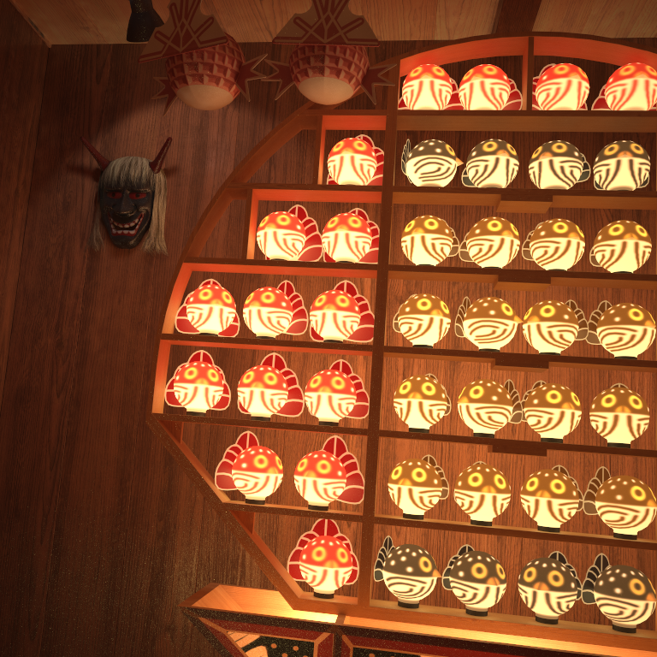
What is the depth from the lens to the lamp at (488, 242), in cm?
203.7
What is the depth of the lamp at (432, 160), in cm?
211.1
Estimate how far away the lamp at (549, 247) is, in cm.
201.0
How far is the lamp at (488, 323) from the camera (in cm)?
200.8
